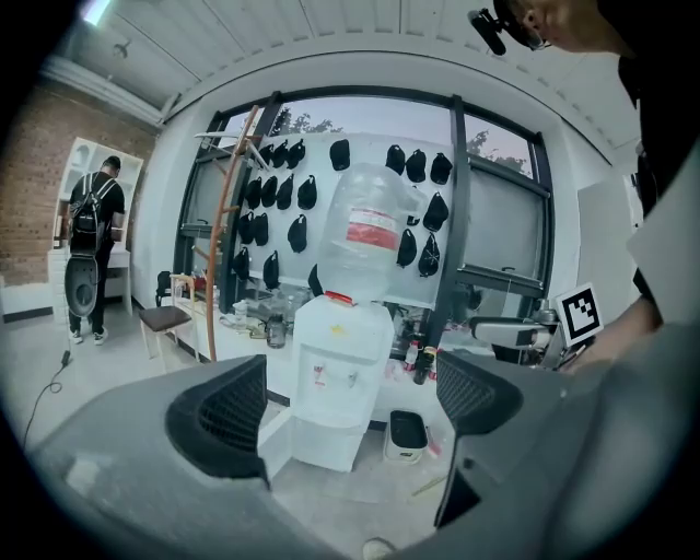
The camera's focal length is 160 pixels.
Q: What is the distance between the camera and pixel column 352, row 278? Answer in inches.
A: about 18.9 in
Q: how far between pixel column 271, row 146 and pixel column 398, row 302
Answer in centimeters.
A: about 164.8 cm
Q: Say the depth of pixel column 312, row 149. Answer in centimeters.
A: about 108.6 cm
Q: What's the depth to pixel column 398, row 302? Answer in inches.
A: about 43.5 in
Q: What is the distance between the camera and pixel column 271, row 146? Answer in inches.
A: about 43.4 in
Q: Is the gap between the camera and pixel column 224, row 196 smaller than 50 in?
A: yes
